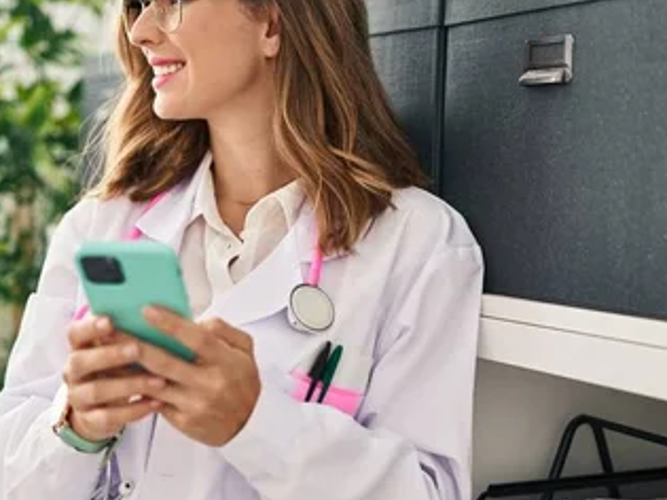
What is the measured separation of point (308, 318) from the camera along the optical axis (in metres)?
1.23

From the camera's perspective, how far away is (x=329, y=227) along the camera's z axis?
1.28m

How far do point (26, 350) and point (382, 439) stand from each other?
0.46 meters

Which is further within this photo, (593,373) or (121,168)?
(121,168)

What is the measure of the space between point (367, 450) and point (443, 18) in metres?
0.48

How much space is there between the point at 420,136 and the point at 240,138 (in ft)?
0.72

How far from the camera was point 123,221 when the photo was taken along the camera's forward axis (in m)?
1.44

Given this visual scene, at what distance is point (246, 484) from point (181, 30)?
0.51 meters

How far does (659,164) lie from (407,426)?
1.23ft

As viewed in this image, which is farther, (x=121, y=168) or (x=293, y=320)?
(x=121, y=168)

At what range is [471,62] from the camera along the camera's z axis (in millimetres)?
1249

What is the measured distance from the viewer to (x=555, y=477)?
1292 millimetres

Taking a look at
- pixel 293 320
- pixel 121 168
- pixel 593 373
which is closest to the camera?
pixel 593 373

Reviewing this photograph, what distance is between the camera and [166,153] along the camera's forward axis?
1.49 metres

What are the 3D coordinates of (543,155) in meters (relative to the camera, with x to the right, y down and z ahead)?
(0.20, -0.09, 1.15)

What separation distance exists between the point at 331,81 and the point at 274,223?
0.18m

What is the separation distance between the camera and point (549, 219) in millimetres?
1146

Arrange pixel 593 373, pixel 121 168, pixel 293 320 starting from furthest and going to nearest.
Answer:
pixel 121 168 → pixel 293 320 → pixel 593 373

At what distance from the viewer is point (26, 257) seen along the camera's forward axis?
2559mm

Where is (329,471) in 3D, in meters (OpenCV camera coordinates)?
(0.00, 0.21, 1.13)

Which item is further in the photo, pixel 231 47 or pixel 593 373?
pixel 231 47

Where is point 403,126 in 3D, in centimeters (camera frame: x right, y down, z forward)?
(8, -14, 136)

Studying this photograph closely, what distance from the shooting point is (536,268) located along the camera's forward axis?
1164 mm
